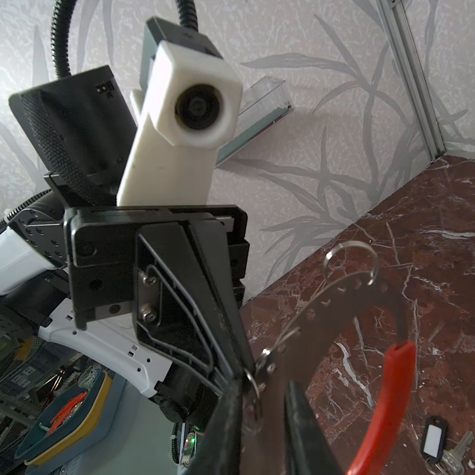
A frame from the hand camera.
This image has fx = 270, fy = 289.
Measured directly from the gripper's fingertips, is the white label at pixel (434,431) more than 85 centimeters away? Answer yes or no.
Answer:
No
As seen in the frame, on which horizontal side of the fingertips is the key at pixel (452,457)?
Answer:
Right
